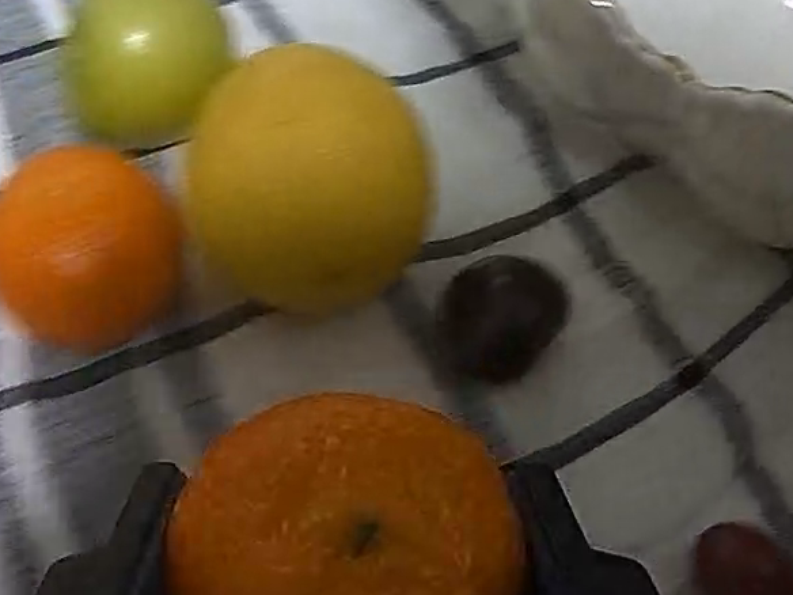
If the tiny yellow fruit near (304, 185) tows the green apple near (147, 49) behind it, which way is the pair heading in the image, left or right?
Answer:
Right
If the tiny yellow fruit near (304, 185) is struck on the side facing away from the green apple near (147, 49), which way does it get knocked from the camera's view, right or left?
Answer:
Left
